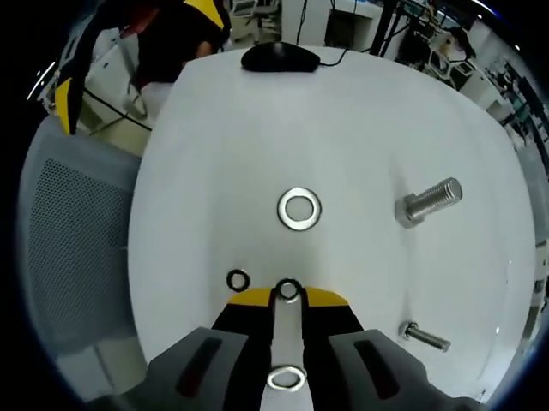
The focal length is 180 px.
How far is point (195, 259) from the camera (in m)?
0.13
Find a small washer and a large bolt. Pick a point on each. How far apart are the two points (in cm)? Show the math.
Small washer: at (298, 192), depth: about 14.7 cm
Large bolt: at (413, 209), depth: about 12.2 cm
Gap in the image plane: about 9.6 cm
Depth gap = 14.7 - 12.2 = 2.5 cm
Distance = sqrt(gap in the image plane^2 + depth gap^2) = sqrt(9.6^2 + 2.5^2) = 9.9 cm
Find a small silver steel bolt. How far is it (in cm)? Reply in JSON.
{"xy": [408, 329], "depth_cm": 10.4}
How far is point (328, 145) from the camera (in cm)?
16.0
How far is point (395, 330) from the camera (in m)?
0.11
